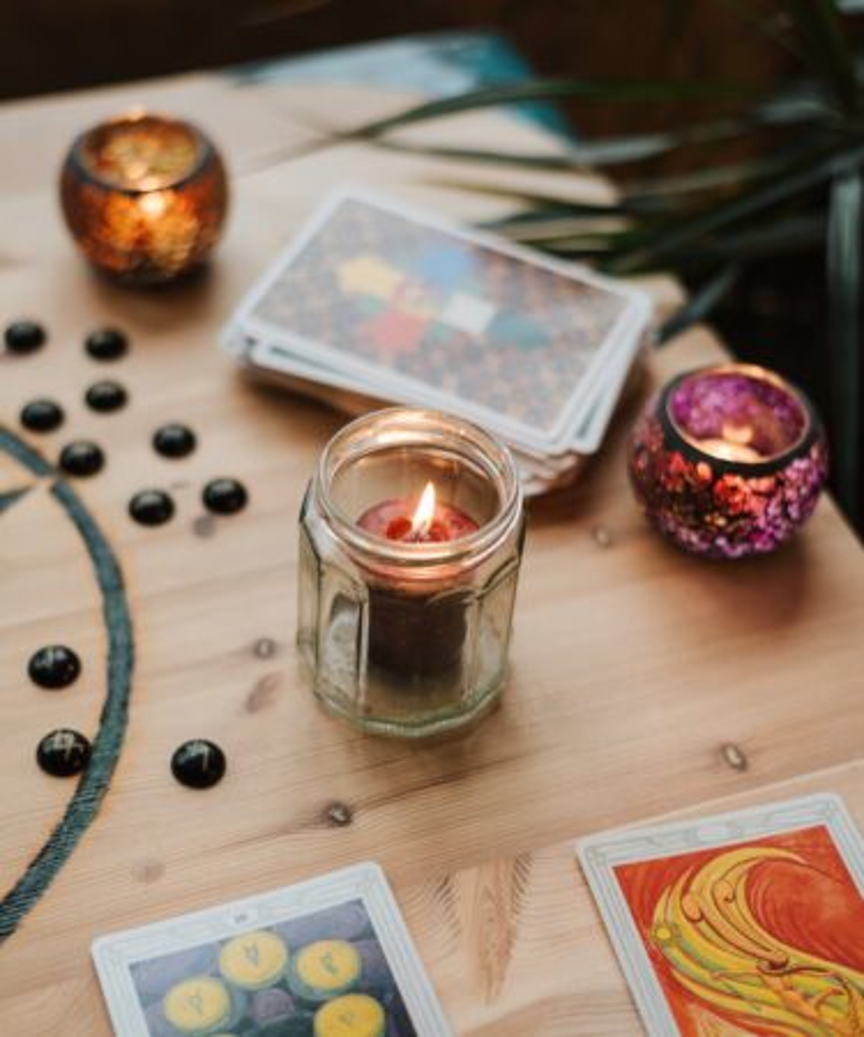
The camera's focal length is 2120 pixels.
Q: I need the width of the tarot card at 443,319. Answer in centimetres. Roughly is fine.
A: About 6 cm
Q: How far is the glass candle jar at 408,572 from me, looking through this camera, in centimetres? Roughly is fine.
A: About 61 cm
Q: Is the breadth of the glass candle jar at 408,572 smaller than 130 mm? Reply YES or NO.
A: YES
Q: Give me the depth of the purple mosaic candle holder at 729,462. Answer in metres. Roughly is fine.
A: About 0.66 m
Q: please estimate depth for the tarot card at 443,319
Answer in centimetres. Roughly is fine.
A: About 74 cm
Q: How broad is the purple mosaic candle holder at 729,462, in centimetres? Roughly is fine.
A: About 6 cm
